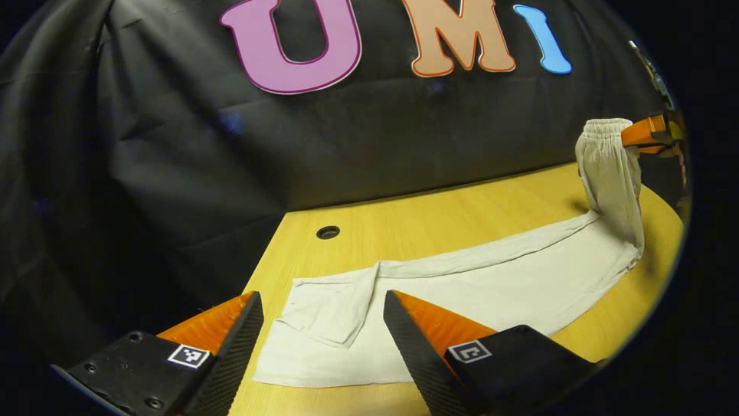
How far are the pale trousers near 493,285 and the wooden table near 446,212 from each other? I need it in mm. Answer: Approximately 252 mm.
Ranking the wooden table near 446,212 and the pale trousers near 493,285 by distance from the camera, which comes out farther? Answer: The wooden table is deeper.
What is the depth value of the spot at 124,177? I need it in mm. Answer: About 392 mm.
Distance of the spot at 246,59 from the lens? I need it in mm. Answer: Around 371 mm.
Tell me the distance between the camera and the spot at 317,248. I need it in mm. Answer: Roughly 491 mm.
